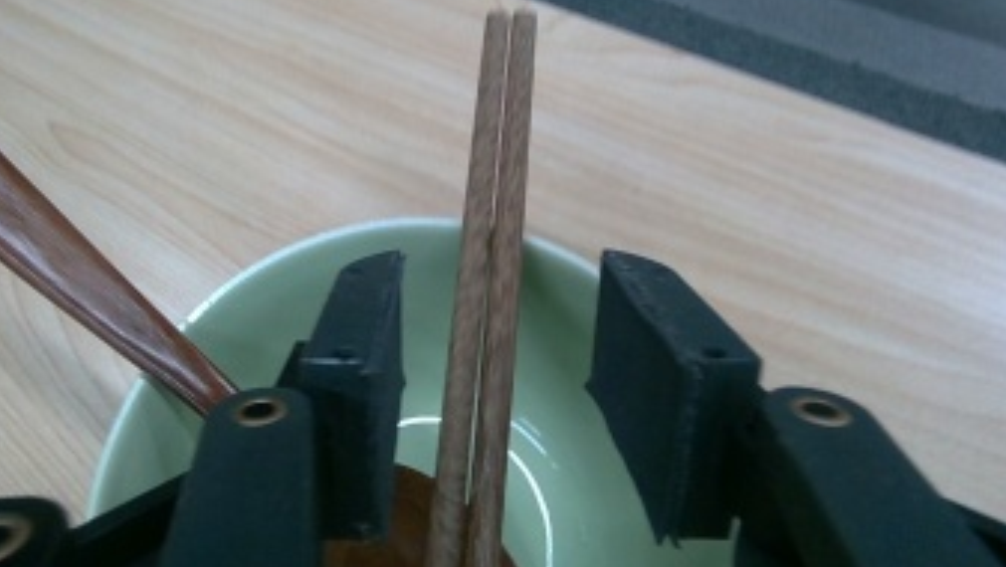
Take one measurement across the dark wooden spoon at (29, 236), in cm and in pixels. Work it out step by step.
Real size ≈ 1.4 cm
Opposite edges: (7, 263), (55, 207)
Size in pixels = √((55 − 7)² + (263 − 207)²) = 74 px
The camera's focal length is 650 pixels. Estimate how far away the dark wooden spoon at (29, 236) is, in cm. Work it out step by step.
Depth = focal length × real size / size in pixels = 650 × 1.4 / 74 = 12.3 cm
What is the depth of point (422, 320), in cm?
16.8
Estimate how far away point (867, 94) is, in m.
1.146
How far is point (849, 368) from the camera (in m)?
0.206
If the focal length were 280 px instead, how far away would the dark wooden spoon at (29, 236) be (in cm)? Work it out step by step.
Depth = focal length × real size / size in pixels = 280 × 1.4 / 74 = 5.3 cm
